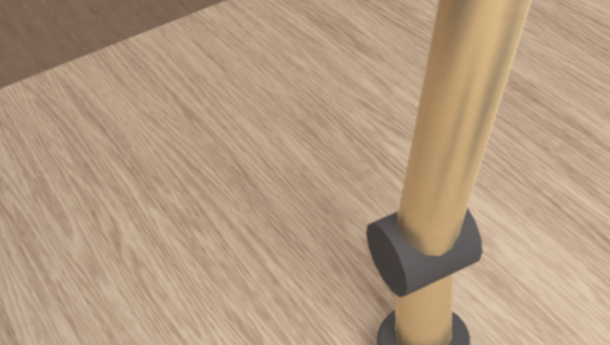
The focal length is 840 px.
### In the actual world, the point at column 76, row 234 is how far from the point at column 493, row 176?
0.511 meters.

### From this vantage point, how far off is the point at column 405, row 307?
0.759 meters.

### How far is the point at column 493, row 176 from me, looking through this camera?
1.027 meters.

### What's the camera depth reading for the point at column 466, row 284?
0.906 meters.

### What depth does the camera see the point at column 435, row 316 at?
0.759 meters.

